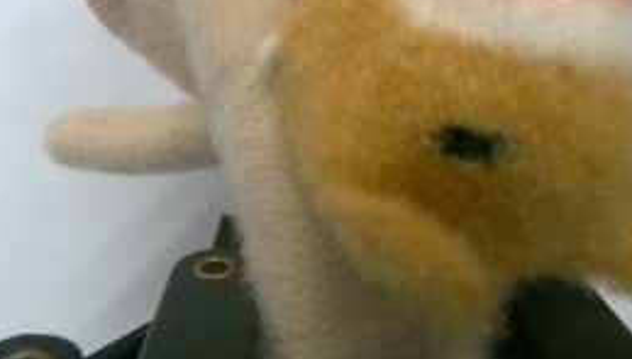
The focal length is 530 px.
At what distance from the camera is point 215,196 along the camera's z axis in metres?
0.180

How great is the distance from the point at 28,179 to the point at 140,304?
0.061 m

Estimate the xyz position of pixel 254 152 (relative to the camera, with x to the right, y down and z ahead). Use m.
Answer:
(-0.009, -0.004, 0.076)

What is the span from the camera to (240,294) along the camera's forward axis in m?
0.075

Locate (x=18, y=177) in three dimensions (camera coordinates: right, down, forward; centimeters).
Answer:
(-10.3, -0.1, 18.2)

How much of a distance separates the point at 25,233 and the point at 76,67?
65 millimetres

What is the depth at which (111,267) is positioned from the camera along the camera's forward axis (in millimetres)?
171

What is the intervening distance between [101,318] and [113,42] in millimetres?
103

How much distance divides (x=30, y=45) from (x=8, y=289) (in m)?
0.093

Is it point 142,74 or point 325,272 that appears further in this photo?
point 142,74

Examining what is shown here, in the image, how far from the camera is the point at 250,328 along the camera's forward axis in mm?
68

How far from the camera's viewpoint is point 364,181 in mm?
62

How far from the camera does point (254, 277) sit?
75mm

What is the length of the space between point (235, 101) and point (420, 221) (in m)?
0.034

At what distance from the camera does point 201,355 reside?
62 mm

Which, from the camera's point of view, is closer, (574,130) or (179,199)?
(574,130)

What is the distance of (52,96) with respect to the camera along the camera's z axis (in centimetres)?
19.4

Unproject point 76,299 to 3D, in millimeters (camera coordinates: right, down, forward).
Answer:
(-77, 38, 167)

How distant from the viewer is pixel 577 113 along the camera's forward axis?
0.183 ft

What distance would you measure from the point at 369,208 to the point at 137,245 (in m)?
0.131

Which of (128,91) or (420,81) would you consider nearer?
(420,81)
